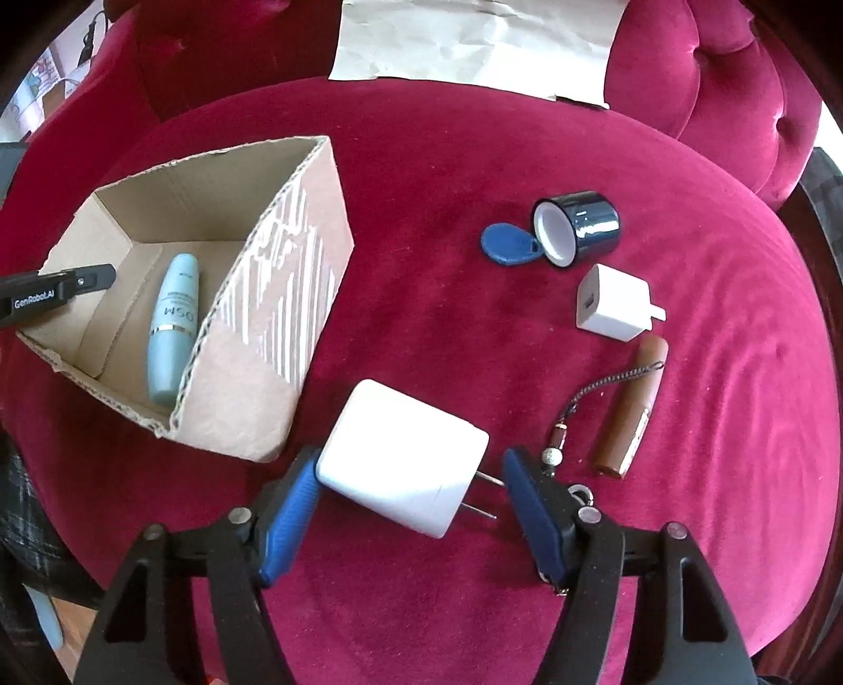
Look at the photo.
Question: Assuming x increases rightward, does the small white charger at (616, 307) have a smaller x-coordinate than the image's centre pixel?
Answer: No

Question: Which way in the image would the large white charger at (396, 455) need to slide to cover the small white charger at (616, 307), left or right?
Answer: Right

